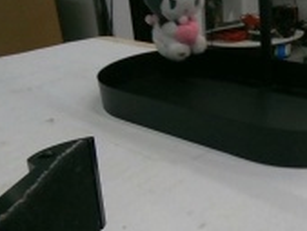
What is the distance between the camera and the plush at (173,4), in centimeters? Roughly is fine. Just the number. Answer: 42
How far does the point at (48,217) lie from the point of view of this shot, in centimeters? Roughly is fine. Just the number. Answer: 8
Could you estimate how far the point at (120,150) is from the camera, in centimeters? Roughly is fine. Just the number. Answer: 32
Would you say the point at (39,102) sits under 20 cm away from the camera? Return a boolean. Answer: False
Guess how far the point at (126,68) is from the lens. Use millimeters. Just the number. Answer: 471
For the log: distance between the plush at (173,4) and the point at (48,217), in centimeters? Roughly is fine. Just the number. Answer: 37
